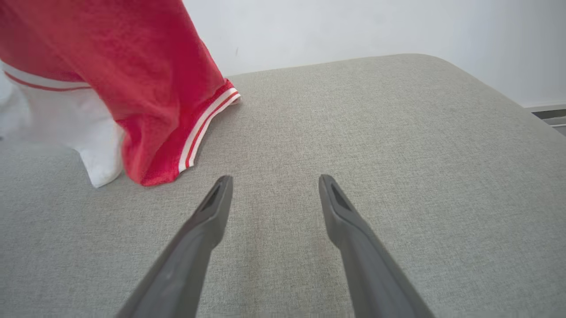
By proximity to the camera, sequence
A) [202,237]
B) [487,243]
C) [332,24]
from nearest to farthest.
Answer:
1. [202,237]
2. [487,243]
3. [332,24]

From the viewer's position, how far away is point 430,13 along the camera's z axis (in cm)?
50.4

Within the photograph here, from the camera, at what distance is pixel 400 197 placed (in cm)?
18.6

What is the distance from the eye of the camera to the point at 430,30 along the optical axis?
0.529m

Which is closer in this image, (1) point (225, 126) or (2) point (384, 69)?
(1) point (225, 126)

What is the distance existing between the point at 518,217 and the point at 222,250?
0.783ft

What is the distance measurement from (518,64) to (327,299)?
34.53 inches

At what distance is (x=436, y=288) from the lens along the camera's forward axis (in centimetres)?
14.5

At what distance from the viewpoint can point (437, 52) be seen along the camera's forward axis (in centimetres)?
56.5

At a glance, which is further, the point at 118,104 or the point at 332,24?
the point at 332,24

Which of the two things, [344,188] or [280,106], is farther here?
[280,106]

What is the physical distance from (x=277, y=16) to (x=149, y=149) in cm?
45.0

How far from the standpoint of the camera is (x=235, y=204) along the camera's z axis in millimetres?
192

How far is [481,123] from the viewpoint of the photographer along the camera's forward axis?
24.5 centimetres

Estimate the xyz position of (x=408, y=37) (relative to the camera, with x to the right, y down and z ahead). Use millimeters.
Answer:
(319, -304, 538)

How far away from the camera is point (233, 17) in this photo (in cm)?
49.1

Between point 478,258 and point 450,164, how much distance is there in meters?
0.087

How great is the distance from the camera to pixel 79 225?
191mm

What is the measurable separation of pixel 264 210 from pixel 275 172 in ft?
0.133

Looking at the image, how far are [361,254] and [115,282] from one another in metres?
0.190

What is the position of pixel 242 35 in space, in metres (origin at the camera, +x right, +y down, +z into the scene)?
(-0.093, -0.292, 0.517)

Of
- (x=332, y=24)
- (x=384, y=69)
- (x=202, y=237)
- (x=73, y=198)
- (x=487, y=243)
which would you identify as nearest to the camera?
(x=202, y=237)

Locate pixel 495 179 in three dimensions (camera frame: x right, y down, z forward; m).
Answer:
(0.195, 0.019, 0.191)
